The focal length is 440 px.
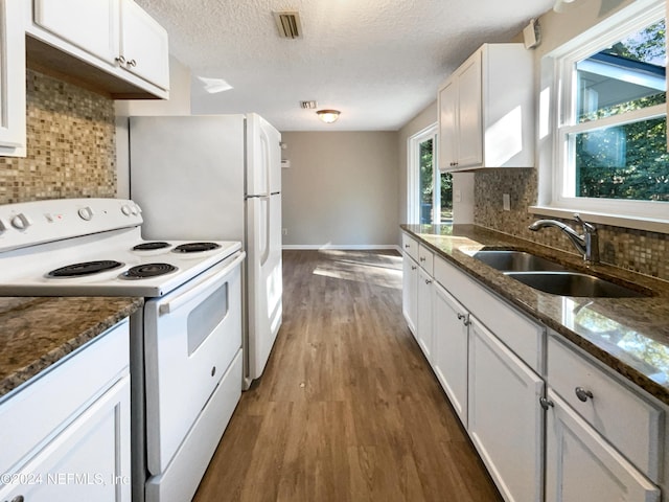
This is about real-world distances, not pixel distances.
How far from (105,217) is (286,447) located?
1359 millimetres

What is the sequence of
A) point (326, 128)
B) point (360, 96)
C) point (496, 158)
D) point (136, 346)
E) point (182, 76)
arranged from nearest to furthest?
point (136, 346)
point (496, 158)
point (182, 76)
point (360, 96)
point (326, 128)

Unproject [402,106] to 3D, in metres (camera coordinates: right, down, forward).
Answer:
(0.88, -1.86, 5.64)

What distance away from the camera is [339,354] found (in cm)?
313

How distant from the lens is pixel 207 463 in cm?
183

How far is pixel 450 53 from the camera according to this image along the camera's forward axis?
3.45 metres

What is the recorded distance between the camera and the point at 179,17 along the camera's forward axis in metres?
2.68

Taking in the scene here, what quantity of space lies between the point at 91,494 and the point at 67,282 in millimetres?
628

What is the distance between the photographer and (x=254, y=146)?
2.42 metres

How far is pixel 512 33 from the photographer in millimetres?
2951

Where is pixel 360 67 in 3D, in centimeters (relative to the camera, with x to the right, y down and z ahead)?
(22, -160, 383)

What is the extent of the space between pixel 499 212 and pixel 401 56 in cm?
147

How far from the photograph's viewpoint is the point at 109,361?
42.9 inches

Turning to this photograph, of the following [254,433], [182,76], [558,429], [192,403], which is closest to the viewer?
[558,429]

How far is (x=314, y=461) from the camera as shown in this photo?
1.91 meters

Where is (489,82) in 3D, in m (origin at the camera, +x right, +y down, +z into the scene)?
(0.93, -1.02, 2.65)

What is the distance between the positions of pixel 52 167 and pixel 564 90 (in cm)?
268

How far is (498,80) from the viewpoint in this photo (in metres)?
2.65

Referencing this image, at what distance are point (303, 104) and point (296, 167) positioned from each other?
291cm

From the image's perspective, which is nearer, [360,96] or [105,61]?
[105,61]

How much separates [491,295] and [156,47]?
1.90 meters

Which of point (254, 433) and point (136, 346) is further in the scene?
point (254, 433)

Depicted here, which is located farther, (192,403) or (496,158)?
(496,158)
